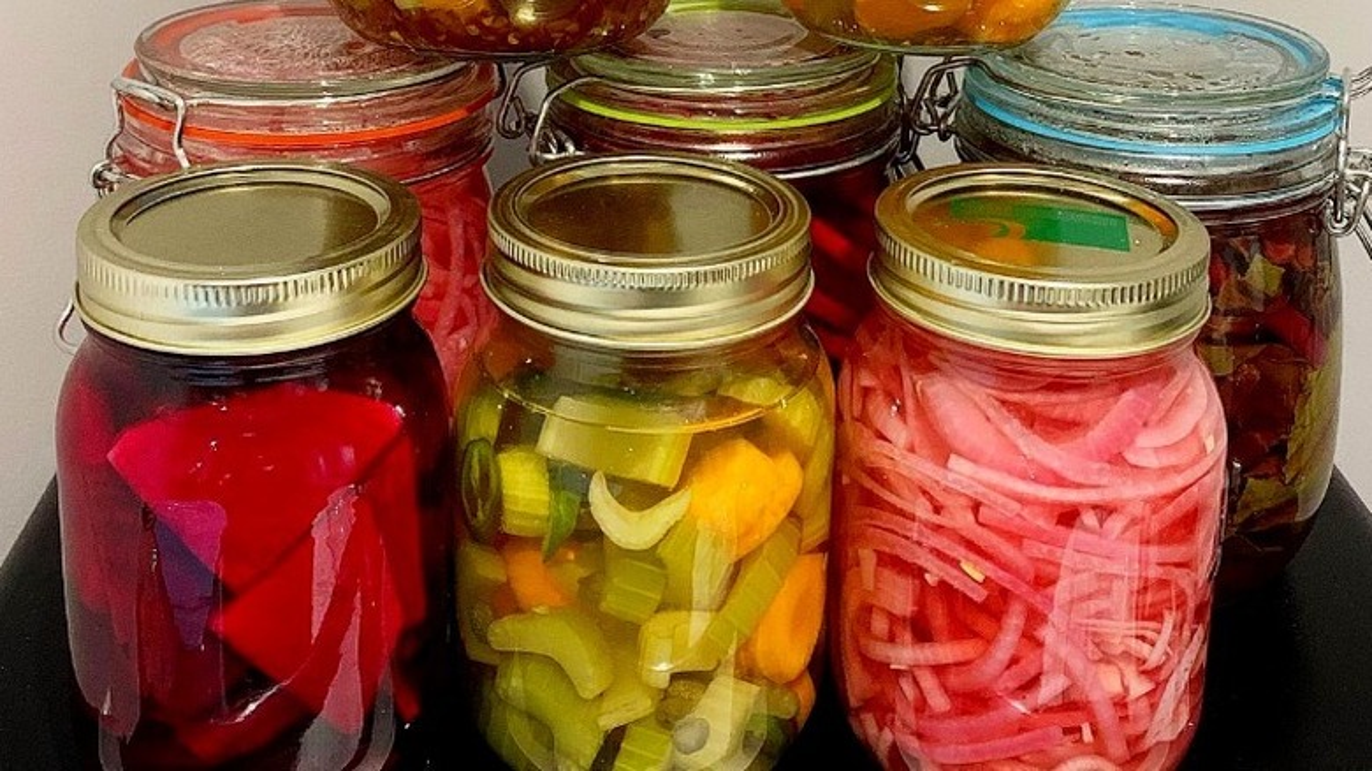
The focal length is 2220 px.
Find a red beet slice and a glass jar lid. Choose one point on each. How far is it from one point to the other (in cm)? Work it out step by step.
Red beet slice: at (254, 469), depth ≈ 45.4 cm
Glass jar lid: at (247, 257), depth ≈ 46.7 cm
Difference in the image plane ≈ 4.4 cm
Depth difference = 46.7 - 45.4 = 1.3 cm
Straight-line distance = sqrt(difference in the image plane^2 + depth difference^2) = sqrt(4.4^2 + 1.3^2) = 4.6 cm
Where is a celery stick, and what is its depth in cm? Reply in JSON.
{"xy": [616, 439], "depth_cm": 47.2}
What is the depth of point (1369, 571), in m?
0.589
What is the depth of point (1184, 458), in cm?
48.1
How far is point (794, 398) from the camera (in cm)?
49.1
